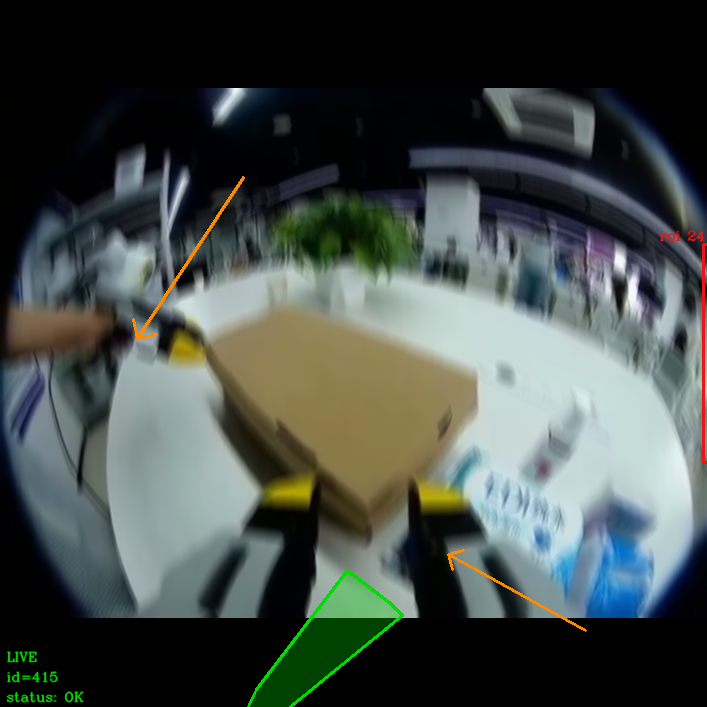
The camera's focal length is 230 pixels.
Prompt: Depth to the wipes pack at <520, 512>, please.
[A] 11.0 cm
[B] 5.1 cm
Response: A

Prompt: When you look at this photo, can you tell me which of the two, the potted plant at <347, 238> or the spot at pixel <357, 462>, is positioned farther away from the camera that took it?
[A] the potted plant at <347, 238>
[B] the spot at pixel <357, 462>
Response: A

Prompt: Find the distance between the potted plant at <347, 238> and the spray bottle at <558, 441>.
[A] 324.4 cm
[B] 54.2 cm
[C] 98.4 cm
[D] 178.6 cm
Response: B

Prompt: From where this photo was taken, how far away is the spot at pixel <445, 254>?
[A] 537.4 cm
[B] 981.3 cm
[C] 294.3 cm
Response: C

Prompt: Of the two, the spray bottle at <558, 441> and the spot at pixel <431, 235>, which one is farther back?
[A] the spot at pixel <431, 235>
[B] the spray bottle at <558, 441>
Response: A

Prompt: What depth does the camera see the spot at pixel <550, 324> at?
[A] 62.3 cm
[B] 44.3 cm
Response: A

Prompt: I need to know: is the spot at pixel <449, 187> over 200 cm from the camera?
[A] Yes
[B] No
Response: A

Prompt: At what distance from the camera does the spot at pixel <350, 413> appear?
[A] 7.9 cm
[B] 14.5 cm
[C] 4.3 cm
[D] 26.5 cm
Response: B

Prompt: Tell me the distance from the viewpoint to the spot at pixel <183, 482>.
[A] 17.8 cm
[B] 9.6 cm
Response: A

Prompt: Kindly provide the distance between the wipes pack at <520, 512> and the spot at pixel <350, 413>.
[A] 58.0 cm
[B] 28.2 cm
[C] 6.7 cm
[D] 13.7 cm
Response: D

